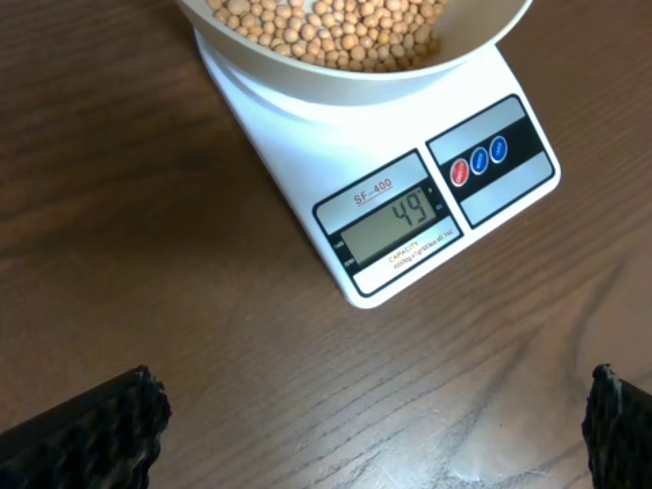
> Distance, please: fingertips to the scale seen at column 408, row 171. Answer in m.
0.162
> In gripper-forward terms, how far away is the bowl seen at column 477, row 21 from the tips, in m?
0.140
> From the jaws, how far left or right is the bowl, in m? Use signs: + is right.
0.043
